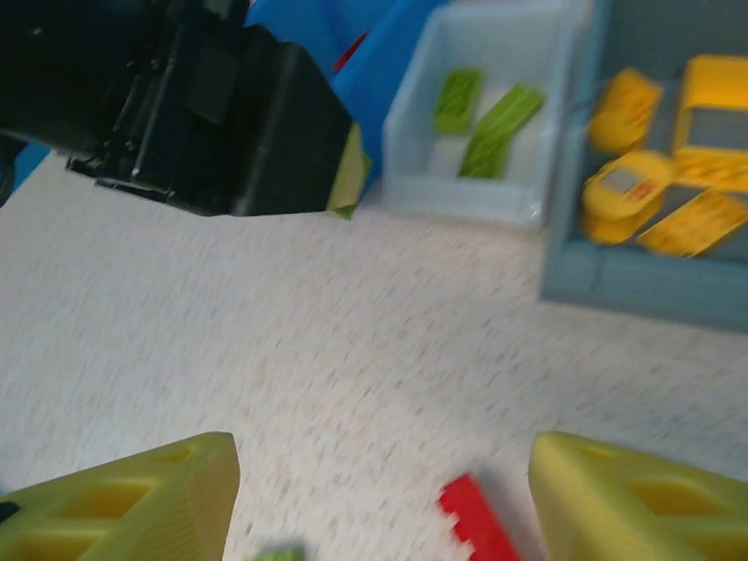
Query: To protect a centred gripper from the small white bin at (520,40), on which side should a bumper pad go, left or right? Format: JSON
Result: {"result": "right"}
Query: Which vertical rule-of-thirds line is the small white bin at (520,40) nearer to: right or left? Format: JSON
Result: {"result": "right"}
